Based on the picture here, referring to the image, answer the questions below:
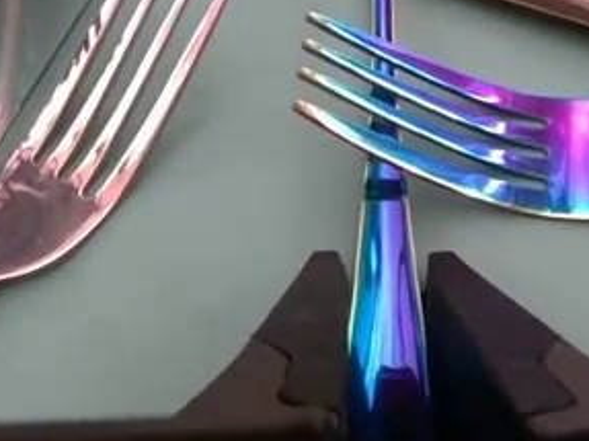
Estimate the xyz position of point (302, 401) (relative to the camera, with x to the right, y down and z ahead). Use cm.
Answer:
(0.1, 1.7, 6.4)

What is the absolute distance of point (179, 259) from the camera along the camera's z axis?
0.316ft

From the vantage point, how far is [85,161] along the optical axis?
10.3 centimetres

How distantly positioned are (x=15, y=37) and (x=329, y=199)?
2.44 inches

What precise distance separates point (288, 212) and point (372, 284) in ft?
0.060

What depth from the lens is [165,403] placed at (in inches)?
3.51

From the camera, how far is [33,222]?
0.327 feet

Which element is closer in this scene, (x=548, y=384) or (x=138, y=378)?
(x=548, y=384)

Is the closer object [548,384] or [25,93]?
[548,384]

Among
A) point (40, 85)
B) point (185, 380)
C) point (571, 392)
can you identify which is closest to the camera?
point (571, 392)

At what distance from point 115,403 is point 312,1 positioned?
7.1 cm

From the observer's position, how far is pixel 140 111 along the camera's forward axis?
0.353ft

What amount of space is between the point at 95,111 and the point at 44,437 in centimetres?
7.7

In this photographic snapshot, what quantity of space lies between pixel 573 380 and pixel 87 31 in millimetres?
93

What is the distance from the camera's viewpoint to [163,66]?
4.33 inches

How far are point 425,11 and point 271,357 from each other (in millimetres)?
69

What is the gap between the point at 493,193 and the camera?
92 millimetres

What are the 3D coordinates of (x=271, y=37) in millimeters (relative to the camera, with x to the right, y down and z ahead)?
(-4, -31, 111)

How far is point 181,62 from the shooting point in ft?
0.357

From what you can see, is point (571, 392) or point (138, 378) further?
point (138, 378)

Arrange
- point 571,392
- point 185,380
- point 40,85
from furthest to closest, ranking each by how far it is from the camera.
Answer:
point 40,85
point 185,380
point 571,392

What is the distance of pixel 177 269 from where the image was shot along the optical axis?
96 millimetres

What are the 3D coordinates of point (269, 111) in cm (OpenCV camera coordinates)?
(-0.4, -1.7, 10.5)
